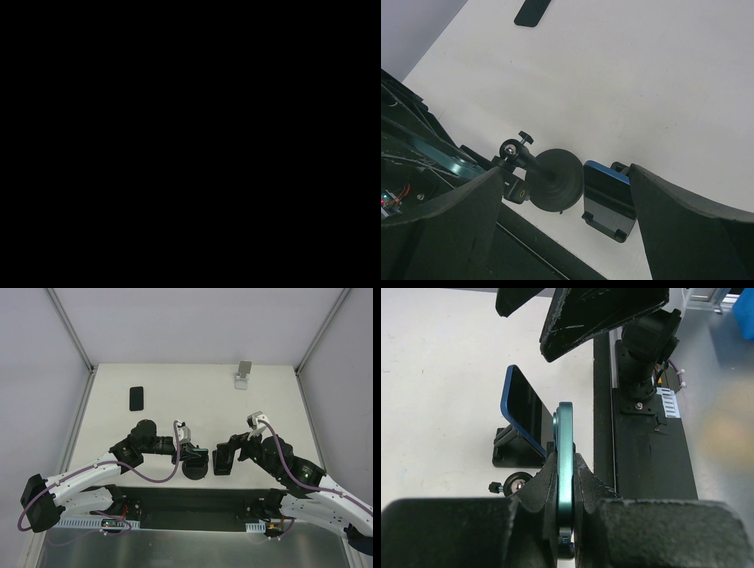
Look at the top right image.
The photo places the round-footed stand near (x=556, y=181) at a depth of 0.40 metres.
The horizontal offset in the image from the tool tip to the round-footed stand near (x=556, y=181) is 0.02 metres to the left.
